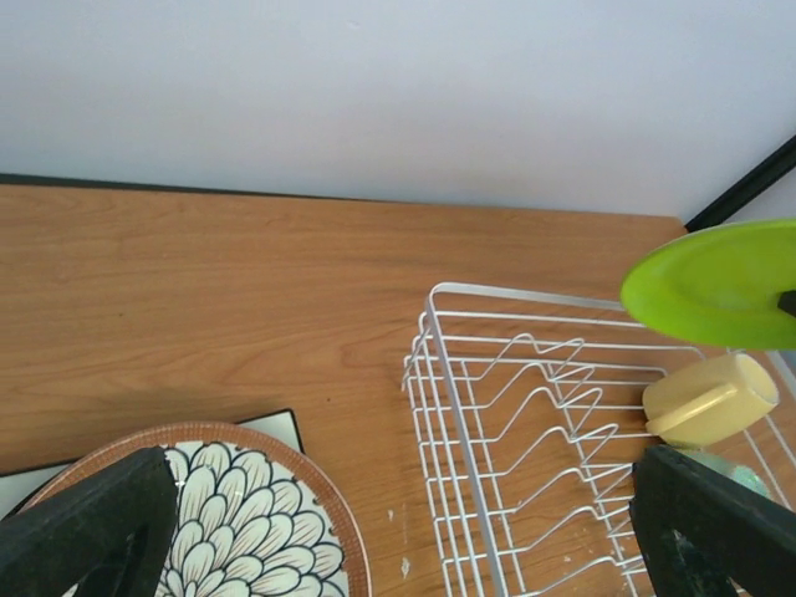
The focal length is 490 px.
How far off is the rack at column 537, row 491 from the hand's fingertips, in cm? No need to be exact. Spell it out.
thirty-six centimetres
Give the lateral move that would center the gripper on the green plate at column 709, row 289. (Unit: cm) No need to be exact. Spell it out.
right: twenty centimetres
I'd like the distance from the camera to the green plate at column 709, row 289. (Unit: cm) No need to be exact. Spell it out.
thirty centimetres
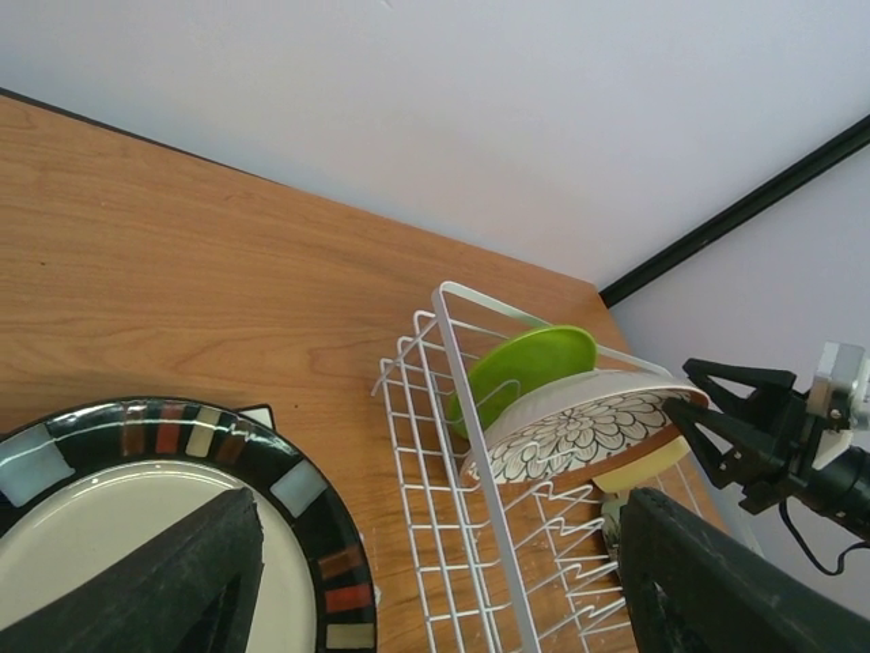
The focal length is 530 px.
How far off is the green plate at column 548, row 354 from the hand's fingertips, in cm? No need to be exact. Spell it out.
thirty-eight centimetres
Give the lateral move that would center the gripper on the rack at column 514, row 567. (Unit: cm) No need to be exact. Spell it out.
right: four centimetres
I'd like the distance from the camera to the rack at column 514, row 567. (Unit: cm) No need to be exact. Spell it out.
twenty-nine centimetres
